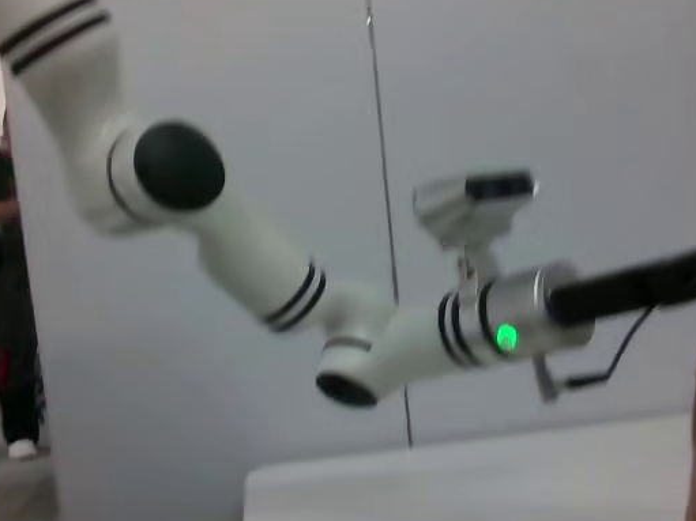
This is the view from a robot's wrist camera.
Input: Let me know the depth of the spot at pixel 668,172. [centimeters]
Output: roughly 94.3 cm
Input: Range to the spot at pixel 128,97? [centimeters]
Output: roughly 89.5 cm
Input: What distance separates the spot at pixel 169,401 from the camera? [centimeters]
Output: roughly 91.7 cm
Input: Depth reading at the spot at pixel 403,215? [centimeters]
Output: roughly 92.2 cm
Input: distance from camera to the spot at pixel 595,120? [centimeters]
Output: roughly 93.3 cm
